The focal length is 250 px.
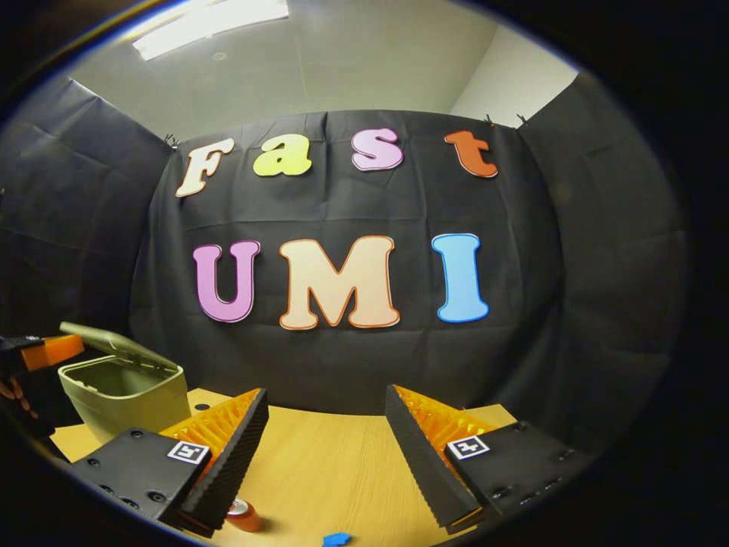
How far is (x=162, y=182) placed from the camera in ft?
2.578

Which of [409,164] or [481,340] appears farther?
[409,164]

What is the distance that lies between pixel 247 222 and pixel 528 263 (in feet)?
3.242

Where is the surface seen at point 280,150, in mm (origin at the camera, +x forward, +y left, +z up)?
(818, 317, 575)

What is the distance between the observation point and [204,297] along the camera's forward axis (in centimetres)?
71.3

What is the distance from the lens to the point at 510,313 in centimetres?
66.5

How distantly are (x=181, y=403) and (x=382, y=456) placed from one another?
466 millimetres

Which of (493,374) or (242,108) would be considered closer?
(493,374)

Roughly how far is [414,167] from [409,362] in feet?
2.432

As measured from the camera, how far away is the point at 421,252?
0.721 metres

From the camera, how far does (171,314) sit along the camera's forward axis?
70.9 cm

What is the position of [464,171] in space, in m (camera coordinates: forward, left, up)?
(0.782, -0.391, 0.431)

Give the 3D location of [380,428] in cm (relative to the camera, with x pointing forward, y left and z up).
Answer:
(56.0, -6.8, -49.8)

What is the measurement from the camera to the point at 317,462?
38.4 centimetres

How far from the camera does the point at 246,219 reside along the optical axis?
75.8cm

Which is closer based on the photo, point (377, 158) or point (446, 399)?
point (446, 399)

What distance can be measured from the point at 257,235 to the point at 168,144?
35.86 inches

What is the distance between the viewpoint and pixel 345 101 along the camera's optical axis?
1.482 m

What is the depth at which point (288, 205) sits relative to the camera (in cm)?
76.7

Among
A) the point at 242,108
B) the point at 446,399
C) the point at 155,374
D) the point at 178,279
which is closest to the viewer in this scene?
the point at 155,374

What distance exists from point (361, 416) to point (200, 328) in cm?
65.6

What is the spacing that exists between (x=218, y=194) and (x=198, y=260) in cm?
31.5

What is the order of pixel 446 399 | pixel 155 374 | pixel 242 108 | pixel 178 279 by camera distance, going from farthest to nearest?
1. pixel 242 108
2. pixel 178 279
3. pixel 446 399
4. pixel 155 374
